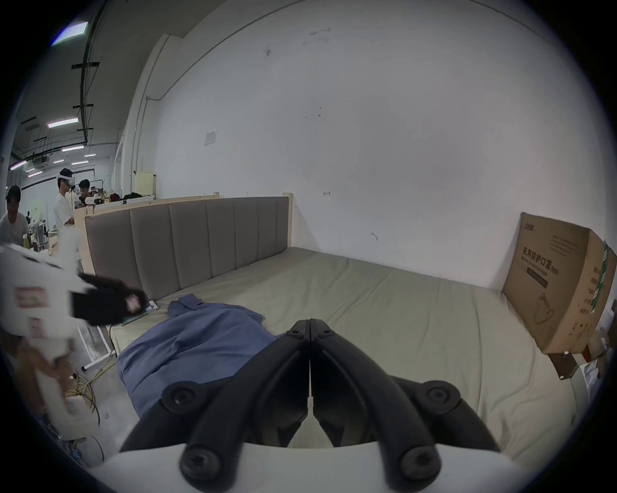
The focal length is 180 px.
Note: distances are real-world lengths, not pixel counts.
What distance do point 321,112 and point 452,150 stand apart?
83.9cm

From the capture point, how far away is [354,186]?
1.024 metres

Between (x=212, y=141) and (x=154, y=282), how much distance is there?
169.5cm

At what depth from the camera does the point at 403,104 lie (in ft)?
2.447

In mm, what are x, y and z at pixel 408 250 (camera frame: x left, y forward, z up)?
(-573, 947, -21)

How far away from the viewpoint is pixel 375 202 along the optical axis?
984 mm

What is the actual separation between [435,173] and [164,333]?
4.314ft

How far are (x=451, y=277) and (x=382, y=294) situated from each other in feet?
1.757

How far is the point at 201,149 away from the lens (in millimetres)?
1686

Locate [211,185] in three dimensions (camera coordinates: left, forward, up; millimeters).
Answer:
(1010, 1676, 641)

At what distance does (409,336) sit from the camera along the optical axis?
0.455 meters

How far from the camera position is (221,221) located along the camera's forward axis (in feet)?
2.476

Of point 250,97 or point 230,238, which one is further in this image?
point 250,97

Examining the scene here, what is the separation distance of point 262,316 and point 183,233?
1.432ft

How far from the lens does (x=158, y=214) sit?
0.494 metres

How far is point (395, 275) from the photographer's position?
88.3cm

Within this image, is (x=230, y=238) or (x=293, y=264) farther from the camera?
(x=293, y=264)

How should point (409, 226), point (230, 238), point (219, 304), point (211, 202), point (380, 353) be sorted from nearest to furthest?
point (380, 353) < point (219, 304) < point (211, 202) < point (230, 238) < point (409, 226)

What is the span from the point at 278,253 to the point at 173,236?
67.9cm

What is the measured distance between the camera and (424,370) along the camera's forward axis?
0.326 meters

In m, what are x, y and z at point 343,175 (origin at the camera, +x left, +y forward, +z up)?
(-0.210, 1.039, 0.434)

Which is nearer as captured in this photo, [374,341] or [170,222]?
[374,341]

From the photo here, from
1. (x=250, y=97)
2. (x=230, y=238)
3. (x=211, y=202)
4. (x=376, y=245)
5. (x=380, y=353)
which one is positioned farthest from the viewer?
(x=250, y=97)
